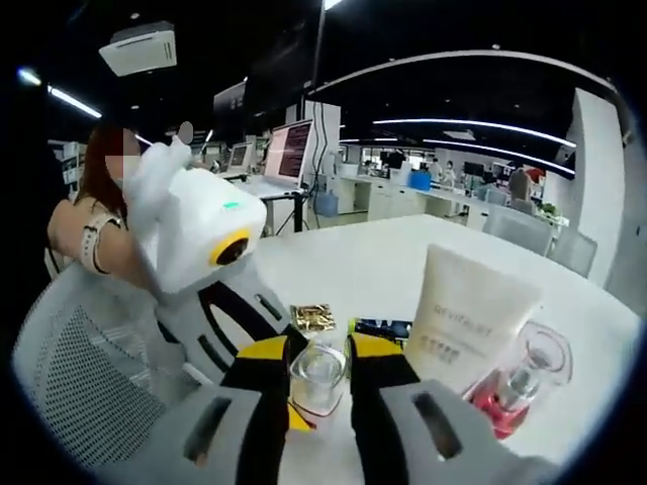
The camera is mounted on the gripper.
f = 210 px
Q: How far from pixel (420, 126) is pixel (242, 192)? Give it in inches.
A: 223.8 inches
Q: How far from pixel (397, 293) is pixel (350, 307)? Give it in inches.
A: 4.1 inches
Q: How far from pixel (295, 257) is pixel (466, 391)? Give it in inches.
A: 18.3 inches
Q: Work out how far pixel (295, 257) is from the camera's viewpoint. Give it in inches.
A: About 20.1 inches.
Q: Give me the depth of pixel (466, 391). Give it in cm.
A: 6.9 centimeters from the camera.
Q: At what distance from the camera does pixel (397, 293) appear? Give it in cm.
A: About 37.5 centimeters from the camera.
